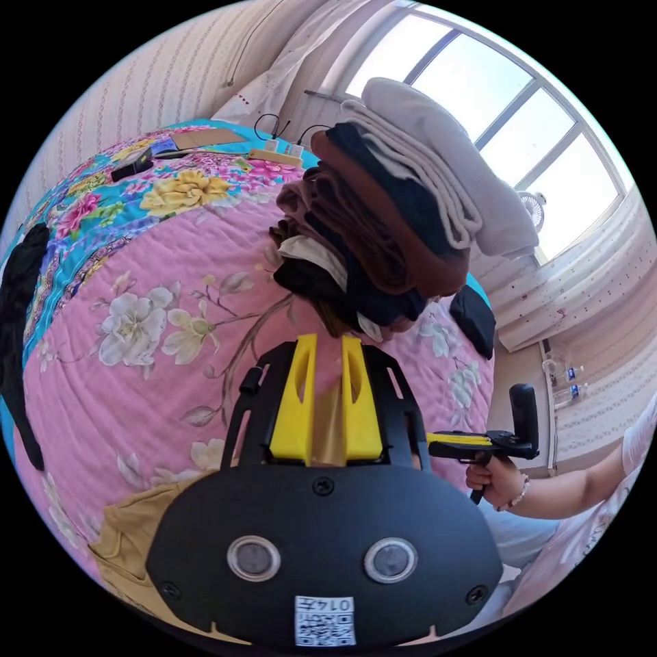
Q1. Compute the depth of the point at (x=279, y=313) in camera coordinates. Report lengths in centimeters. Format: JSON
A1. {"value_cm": 25.4}

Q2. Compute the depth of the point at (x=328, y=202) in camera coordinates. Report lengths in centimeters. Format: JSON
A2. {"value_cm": 21.5}

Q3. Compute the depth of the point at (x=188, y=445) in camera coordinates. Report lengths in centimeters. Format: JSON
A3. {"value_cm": 15.0}

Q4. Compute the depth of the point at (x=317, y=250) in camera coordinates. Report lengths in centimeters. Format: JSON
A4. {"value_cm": 26.4}

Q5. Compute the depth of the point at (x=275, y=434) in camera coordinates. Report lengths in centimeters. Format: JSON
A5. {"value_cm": 6.4}

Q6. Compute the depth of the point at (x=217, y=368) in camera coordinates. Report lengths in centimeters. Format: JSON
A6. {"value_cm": 19.3}

